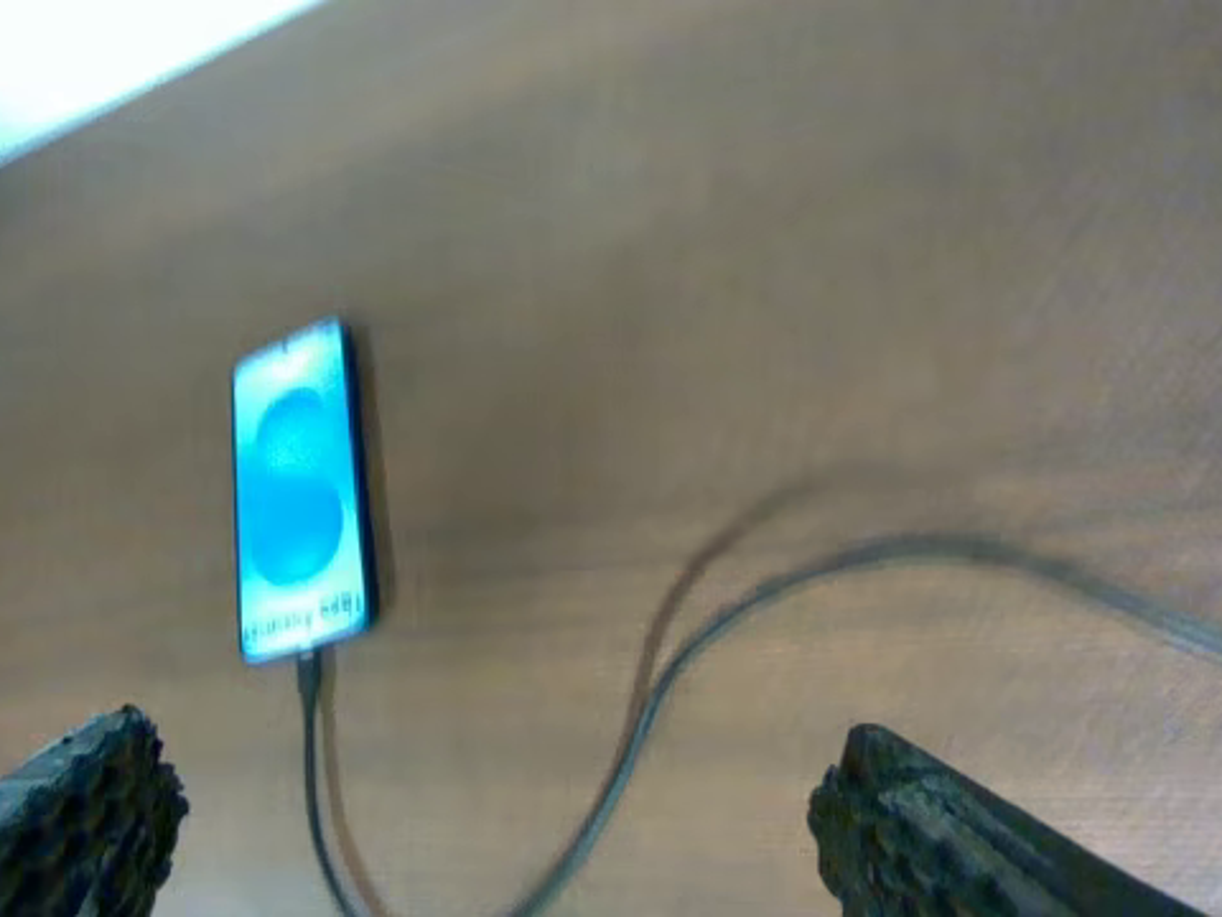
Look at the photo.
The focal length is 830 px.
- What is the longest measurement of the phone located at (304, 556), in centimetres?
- Approximately 15.7 centimetres.
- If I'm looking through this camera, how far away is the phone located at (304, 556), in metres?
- Approximately 0.377 metres.
